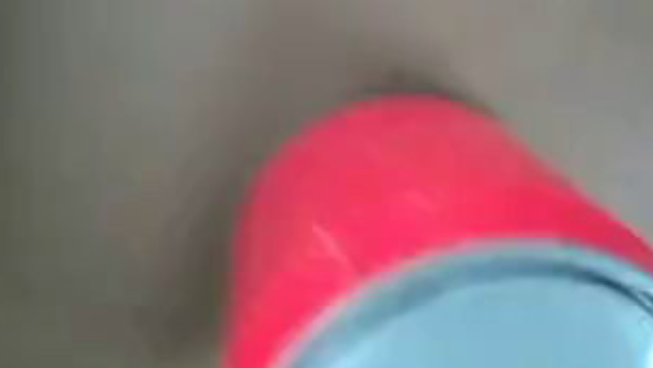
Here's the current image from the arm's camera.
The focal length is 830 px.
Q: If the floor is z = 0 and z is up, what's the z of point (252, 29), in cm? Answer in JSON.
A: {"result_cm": 0.0}
